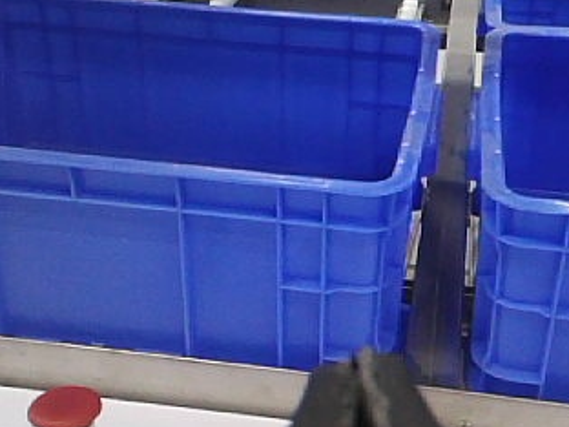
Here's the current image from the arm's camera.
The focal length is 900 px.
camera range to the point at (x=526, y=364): 577 millimetres.
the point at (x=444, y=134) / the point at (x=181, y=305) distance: 443 millimetres.
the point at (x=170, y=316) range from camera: 619 millimetres.
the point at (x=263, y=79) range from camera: 841 millimetres.
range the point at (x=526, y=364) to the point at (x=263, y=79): 388 millimetres.
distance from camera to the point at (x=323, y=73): 827 millimetres.
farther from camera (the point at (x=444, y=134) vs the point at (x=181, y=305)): The point at (x=444, y=134).
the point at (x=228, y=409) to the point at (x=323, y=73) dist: 339 millimetres.
